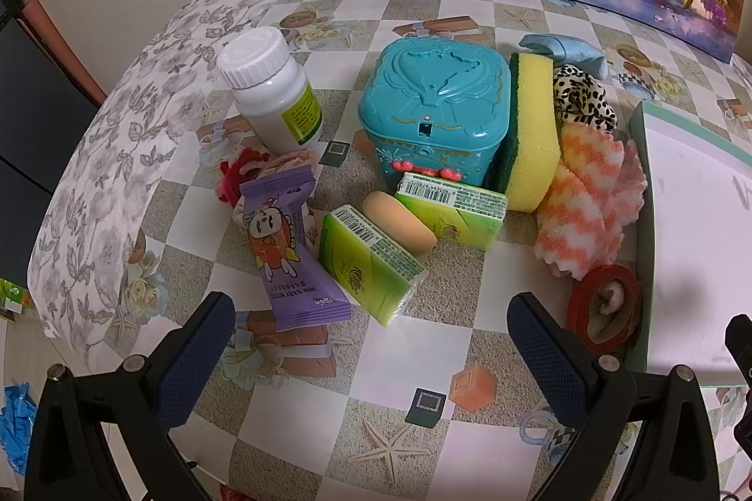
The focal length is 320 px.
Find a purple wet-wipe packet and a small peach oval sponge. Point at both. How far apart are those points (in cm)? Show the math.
Purple wet-wipe packet: pixel (302, 292), depth ≈ 17.6 cm
Small peach oval sponge: pixel (381, 208), depth ≈ 17.9 cm
Offset in the image plane ≈ 6.6 cm
Depth offset = 17.9 - 17.6 = 0.3 cm
Total distance = √(offset in the image plane² + depth offset²) = √(6.6² + 0.3²) = 6.6 cm
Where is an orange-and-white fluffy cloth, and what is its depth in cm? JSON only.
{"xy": [596, 194], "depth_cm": 15.1}
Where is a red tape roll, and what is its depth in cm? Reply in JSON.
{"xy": [619, 330], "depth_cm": 14.5}
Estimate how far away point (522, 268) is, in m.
0.194
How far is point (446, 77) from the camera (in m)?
0.161
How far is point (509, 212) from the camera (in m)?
0.212
